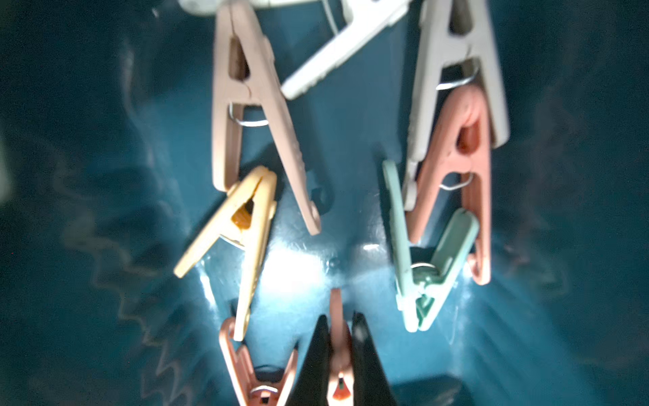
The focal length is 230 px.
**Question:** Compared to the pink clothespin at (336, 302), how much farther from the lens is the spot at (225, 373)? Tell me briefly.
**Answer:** 1.4 inches behind.

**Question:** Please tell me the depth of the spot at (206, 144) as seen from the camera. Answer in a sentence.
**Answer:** The camera is 3.6 inches from the spot at (206, 144).

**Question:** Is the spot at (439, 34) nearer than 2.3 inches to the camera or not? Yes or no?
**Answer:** No.

